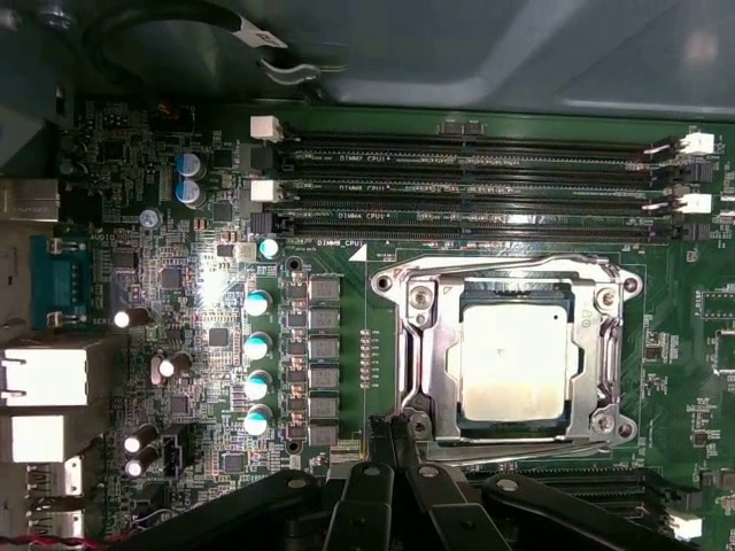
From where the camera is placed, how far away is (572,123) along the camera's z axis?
0.555 feet

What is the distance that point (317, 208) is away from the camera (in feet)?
0.538

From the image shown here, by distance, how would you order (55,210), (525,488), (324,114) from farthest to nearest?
(324,114)
(55,210)
(525,488)

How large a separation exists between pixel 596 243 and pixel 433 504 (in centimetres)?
12.3

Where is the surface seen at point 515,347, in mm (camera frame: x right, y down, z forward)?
(54, 23, 164)

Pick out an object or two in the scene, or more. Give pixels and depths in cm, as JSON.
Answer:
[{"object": "green motherboard", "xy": [185, 299], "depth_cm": 16.3}]

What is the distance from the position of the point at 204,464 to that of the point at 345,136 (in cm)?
13.0

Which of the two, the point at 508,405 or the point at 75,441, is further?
the point at 508,405

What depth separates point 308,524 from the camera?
0.332ft

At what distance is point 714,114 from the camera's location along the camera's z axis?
17.0cm

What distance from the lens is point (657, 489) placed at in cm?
16.8

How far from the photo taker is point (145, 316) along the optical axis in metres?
0.161

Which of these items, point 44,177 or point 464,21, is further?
point 44,177

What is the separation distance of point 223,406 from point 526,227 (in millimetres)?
130

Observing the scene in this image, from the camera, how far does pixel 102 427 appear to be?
0.516 feet

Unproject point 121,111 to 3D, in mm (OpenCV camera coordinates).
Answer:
(-86, -61, 159)

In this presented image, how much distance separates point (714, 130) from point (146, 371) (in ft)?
0.768

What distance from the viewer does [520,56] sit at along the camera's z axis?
13.0cm
